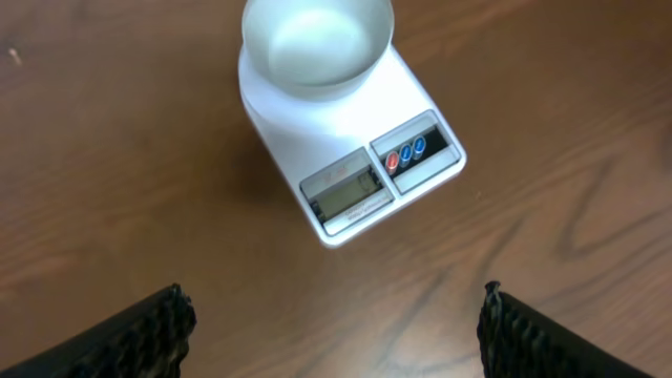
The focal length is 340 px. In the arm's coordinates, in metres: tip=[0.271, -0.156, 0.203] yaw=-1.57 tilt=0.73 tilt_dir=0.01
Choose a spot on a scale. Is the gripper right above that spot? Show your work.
Scale: pixel (364, 147)
Going straight down, the gripper lands at: (338, 294)
Error right in the image: about 0.023 m
Error up in the image: about 0.127 m
Image right, in the arm's axes = (cos(yaw), sin(yaw)) = (cos(-1.57), sin(-1.57)) = (0.001, -1.000)
Image up, in the arm's axes = (-sin(yaw), cos(yaw)) = (1.000, 0.001)
Move = error right * image right + error up * image up = 0.023 * (0.001, -1.000) + 0.127 * (1.000, 0.001) = (0.127, -0.023) m
Goal = tip + move = (0.271, -0.156) + (0.127, -0.023) = (0.398, -0.179) m
Length of the move = sqrt(0.127^2 + (-0.023)^2) = 0.129 m
Lined up (within 0.02 m)? 0.129 >= 0.02, so no
